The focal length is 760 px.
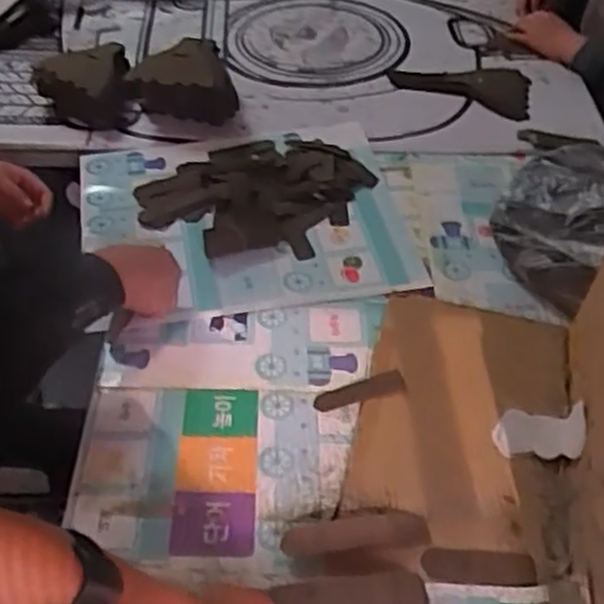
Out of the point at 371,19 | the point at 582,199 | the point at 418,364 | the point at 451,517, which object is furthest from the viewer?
the point at 371,19

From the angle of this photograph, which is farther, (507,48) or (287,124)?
(507,48)

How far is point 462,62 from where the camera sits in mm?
1435

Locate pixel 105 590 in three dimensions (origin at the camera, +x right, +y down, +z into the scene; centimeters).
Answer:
(-12.6, 18.4, 48.1)

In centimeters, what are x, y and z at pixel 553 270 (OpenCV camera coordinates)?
(31.6, -4.0, 96.6)

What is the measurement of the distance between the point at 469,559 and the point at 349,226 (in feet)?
1.66

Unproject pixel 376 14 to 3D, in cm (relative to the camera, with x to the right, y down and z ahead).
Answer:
(15.4, -59.3, 157.8)

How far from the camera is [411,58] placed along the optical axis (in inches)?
56.45

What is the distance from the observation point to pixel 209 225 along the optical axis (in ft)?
3.51

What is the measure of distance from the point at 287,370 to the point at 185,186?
369 millimetres

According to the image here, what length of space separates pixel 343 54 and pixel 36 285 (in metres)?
0.71

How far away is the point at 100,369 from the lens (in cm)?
89.9

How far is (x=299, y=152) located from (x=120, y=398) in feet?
1.66

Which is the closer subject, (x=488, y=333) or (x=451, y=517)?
(x=451, y=517)

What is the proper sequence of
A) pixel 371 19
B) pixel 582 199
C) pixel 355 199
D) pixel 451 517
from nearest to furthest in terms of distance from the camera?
1. pixel 451 517
2. pixel 582 199
3. pixel 355 199
4. pixel 371 19

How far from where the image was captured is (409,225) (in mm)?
1092

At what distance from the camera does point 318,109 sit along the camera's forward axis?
1.31 metres

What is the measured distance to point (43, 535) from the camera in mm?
462

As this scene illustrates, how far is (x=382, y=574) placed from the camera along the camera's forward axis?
2.341 ft

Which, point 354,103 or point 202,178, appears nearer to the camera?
point 202,178

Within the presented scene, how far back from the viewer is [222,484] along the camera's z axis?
78.9 cm

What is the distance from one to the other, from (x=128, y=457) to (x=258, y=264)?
0.33 meters

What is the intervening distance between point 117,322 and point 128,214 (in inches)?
8.47
